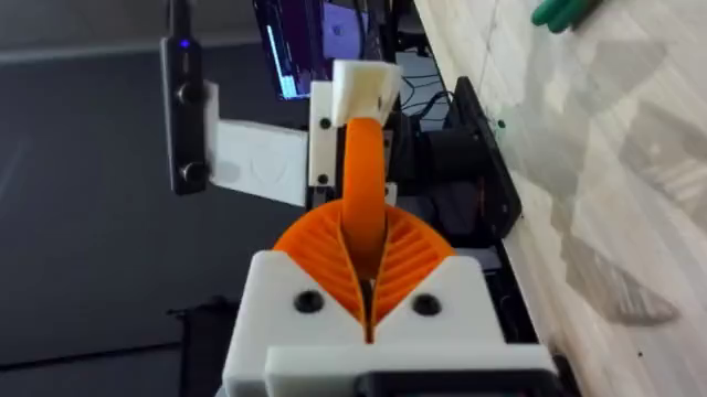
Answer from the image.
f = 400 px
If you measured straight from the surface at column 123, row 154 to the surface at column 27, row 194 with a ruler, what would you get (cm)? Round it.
Roughly 62 centimeters in a straight line.
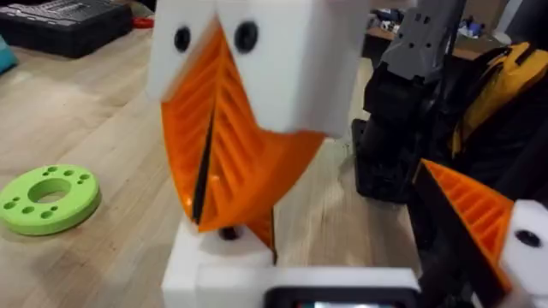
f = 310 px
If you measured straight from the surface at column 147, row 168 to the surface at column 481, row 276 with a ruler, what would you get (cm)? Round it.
Roughly 37 centimeters in a straight line.
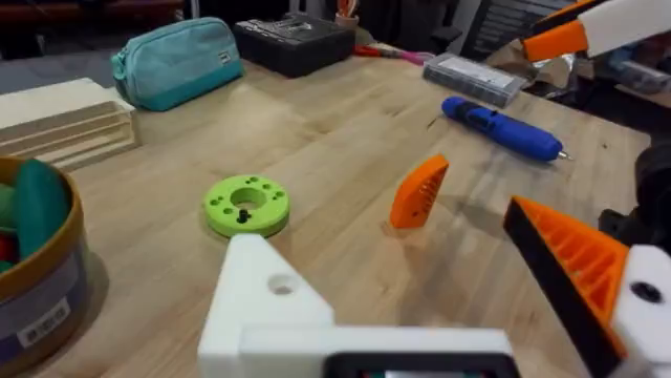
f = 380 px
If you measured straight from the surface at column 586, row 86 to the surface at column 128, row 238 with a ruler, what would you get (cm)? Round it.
Roughly 186 centimeters in a straight line.
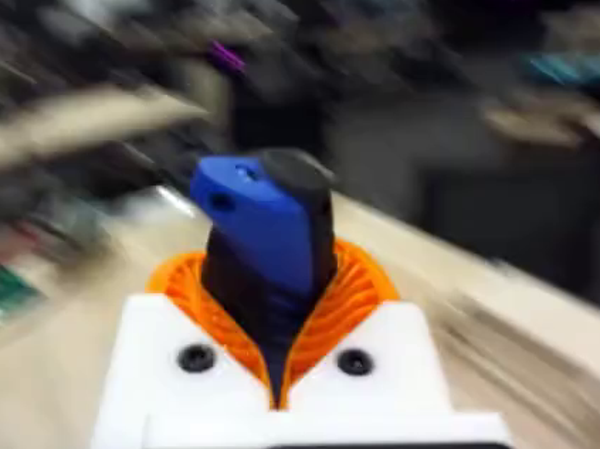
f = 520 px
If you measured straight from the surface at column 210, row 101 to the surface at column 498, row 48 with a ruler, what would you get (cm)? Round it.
Roughly 313 centimeters in a straight line.
